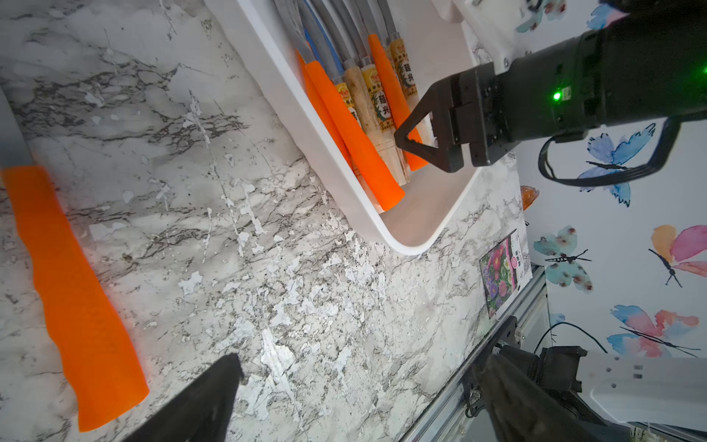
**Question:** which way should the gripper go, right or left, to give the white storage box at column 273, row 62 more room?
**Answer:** right

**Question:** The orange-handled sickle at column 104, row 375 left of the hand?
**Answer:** yep

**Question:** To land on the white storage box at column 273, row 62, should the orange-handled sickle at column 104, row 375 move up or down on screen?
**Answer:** up

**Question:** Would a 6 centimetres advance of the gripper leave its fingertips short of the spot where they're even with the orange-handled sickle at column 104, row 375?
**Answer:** nope

